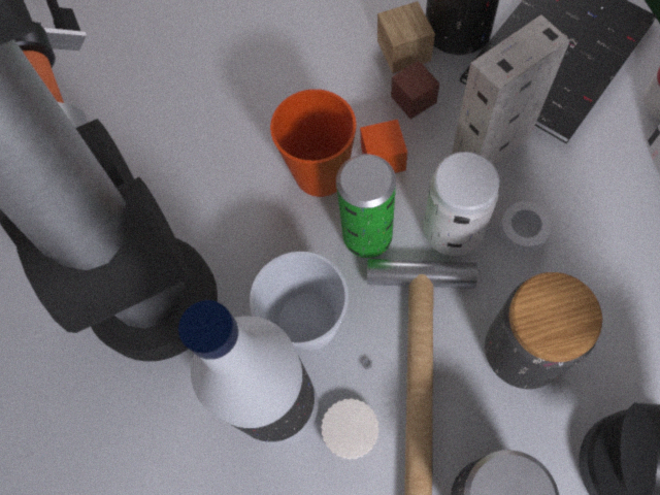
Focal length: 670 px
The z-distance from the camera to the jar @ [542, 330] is 0.528 m.
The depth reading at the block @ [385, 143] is 0.702 m.
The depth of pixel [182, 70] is 0.802 m.
